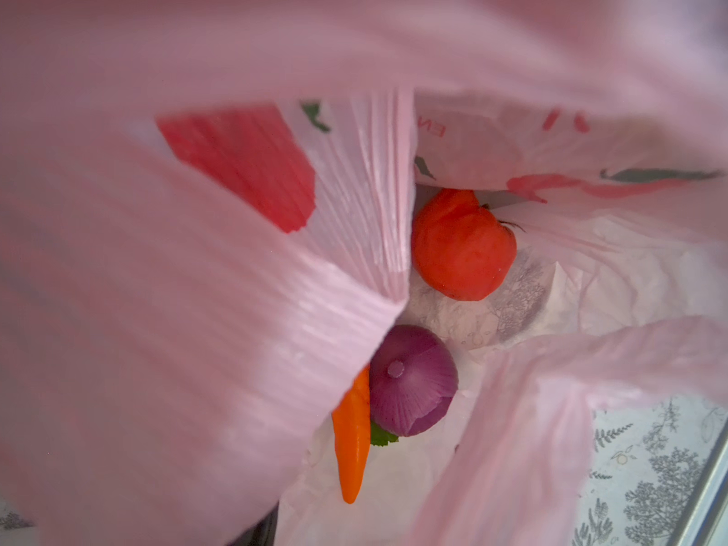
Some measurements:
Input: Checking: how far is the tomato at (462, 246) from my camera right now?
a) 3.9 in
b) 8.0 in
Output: b) 8.0 in
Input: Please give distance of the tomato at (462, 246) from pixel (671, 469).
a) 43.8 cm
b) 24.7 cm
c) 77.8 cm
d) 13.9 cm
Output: b) 24.7 cm
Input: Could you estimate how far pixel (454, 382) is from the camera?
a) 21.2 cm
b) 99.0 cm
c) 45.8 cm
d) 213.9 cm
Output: a) 21.2 cm
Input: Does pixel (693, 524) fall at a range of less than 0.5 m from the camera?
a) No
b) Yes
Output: b) Yes
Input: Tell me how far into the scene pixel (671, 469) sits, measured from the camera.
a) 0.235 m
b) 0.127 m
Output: a) 0.235 m
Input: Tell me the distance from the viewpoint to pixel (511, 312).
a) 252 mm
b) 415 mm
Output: a) 252 mm
